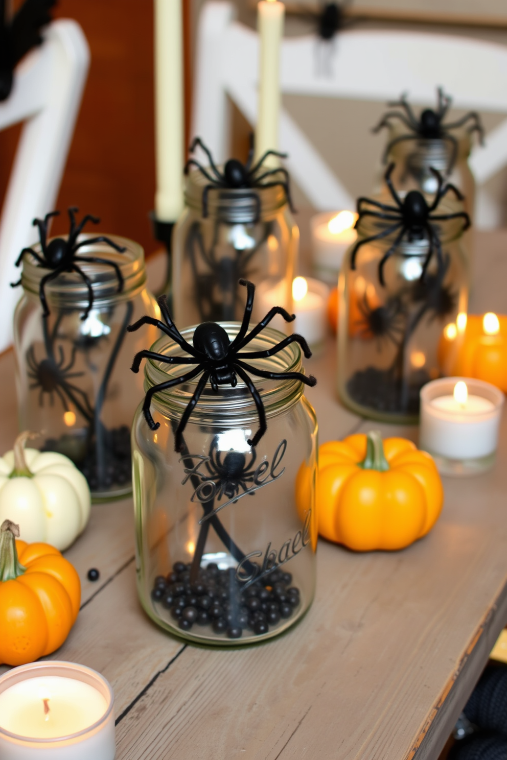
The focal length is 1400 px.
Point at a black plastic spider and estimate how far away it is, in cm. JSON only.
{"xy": [218, 360], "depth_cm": 67.8}
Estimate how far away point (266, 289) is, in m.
0.977
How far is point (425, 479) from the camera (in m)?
0.799
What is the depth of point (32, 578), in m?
0.704
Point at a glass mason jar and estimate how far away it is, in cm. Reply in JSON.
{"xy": [226, 502], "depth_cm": 71.5}
